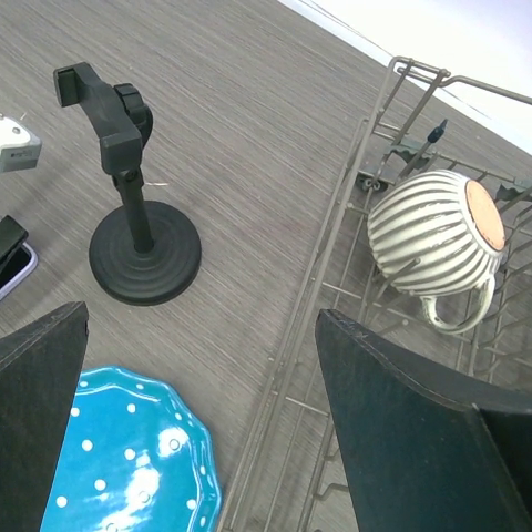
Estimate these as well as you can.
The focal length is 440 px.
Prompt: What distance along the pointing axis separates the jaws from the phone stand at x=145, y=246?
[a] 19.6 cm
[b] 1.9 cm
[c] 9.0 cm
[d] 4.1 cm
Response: a

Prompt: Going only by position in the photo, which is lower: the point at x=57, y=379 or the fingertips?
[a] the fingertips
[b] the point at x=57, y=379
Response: b

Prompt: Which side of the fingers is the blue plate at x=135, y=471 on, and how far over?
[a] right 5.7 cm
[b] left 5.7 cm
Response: b

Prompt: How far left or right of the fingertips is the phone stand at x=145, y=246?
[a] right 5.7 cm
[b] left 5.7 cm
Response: b

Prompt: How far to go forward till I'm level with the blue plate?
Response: 1.6 cm

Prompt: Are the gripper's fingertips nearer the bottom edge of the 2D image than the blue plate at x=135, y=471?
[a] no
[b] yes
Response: a

